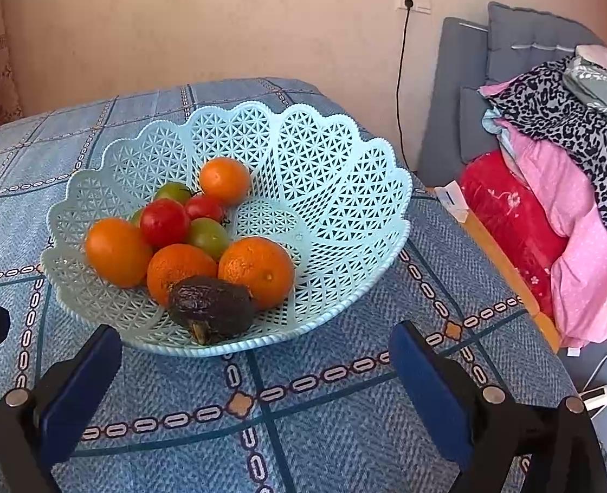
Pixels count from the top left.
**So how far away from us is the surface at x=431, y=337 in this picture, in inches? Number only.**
7.0

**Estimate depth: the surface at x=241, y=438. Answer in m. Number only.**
0.132

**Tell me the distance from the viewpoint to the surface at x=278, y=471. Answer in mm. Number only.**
119

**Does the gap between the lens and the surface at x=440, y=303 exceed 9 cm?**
yes

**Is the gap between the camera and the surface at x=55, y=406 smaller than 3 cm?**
no

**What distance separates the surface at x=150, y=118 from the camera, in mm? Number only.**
378

